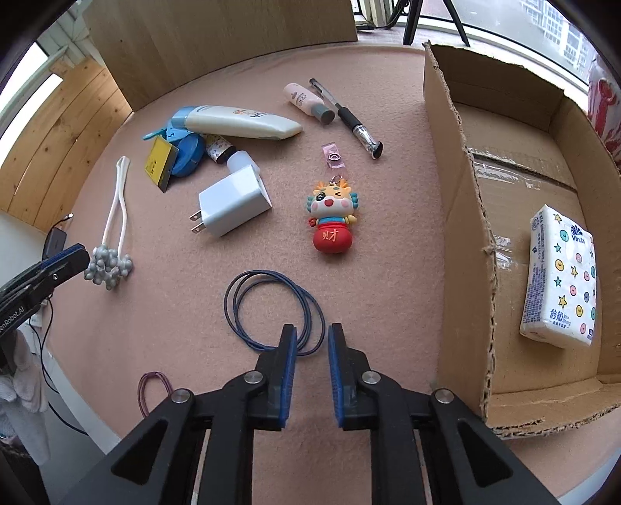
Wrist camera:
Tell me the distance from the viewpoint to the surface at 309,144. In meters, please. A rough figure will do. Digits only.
0.18
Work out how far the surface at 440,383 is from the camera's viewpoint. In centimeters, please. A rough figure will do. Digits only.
10
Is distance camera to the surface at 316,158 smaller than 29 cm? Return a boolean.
true
